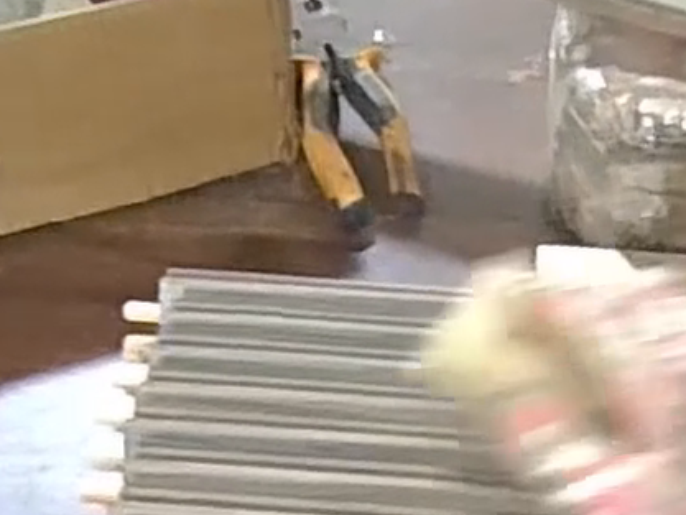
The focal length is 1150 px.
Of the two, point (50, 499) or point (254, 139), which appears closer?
point (50, 499)

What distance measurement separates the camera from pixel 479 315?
16.23 inches

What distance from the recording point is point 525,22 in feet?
2.23

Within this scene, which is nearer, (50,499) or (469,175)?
(50,499)

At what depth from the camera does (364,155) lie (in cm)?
62.2

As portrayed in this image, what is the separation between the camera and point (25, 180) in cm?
57.0

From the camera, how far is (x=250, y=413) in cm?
47.0

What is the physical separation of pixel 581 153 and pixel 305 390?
17.5 centimetres

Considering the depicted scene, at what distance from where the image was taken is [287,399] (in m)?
0.47

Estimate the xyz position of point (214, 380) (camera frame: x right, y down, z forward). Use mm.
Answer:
(-51, 49, 478)

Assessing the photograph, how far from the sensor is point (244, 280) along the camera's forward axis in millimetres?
508

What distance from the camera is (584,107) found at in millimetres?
525

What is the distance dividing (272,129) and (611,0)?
183 millimetres

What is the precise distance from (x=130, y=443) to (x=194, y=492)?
0.109ft

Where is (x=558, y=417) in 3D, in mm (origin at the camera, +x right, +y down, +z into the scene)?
(73, 54, 390)

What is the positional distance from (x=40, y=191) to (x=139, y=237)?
53 millimetres

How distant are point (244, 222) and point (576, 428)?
0.846 ft

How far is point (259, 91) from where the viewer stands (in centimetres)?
57.3

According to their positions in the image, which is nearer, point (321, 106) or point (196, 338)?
point (196, 338)

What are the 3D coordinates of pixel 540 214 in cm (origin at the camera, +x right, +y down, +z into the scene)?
(10.2, -2.2, 58.5)

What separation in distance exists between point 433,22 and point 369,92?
89 millimetres
